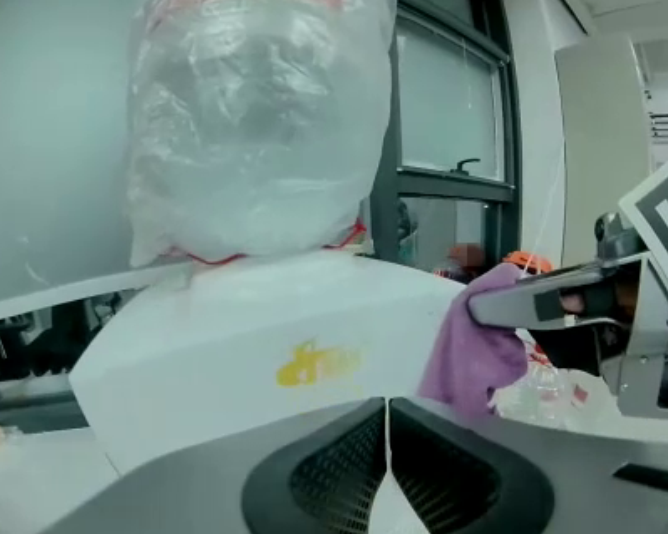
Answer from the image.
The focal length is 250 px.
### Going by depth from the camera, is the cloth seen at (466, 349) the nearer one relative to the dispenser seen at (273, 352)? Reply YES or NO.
NO

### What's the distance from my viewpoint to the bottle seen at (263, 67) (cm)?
About 14.2 centimeters.

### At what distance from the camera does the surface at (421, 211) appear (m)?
That's 1.404 meters.

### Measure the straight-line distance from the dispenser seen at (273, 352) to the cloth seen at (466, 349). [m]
Estimated: 0.147 meters.

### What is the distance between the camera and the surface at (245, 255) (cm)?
I'd say 22.1 centimeters.

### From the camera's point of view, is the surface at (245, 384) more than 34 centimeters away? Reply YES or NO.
NO

